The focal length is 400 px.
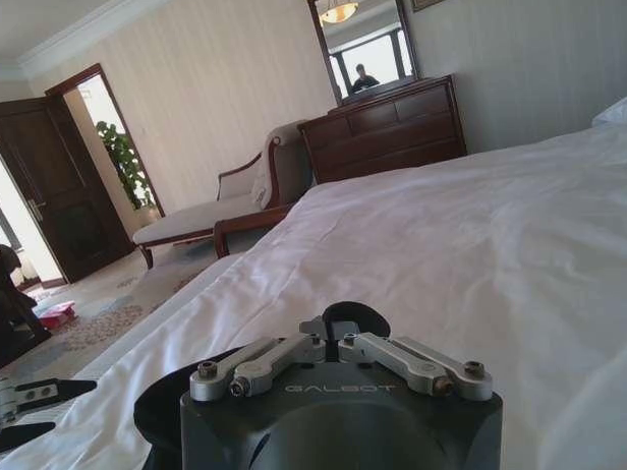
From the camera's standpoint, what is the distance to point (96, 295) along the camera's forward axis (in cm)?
358.9

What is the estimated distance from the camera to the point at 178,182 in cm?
431.0

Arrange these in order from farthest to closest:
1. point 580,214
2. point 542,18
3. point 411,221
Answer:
point 542,18 → point 411,221 → point 580,214

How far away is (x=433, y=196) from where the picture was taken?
3.300ft

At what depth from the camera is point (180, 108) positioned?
3961 millimetres

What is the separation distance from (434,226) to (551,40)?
272.6 centimetres

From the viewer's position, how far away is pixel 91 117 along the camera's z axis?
4.802 m

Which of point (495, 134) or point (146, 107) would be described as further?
point (146, 107)

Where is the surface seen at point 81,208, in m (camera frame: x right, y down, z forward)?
(-2.709, -0.316, 4.588)

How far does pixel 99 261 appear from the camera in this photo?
183.86 inches

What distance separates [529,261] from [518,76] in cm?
287.7

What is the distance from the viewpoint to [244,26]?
344.4 cm

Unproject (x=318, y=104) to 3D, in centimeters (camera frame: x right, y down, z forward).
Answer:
(3.9, -114.3, 348.1)

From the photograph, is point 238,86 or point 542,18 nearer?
point 542,18

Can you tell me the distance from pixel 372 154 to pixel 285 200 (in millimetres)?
768

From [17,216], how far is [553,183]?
5035 mm

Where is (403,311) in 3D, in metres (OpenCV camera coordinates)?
(0.128, 0.110, 0.569)

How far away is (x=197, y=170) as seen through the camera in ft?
13.659

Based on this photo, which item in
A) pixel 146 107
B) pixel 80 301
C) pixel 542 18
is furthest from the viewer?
pixel 146 107

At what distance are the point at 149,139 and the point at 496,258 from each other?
168.75 inches

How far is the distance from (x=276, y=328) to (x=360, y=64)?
3.037 meters

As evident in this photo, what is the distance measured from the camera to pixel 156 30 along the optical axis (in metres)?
3.732

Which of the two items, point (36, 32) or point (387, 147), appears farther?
point (36, 32)
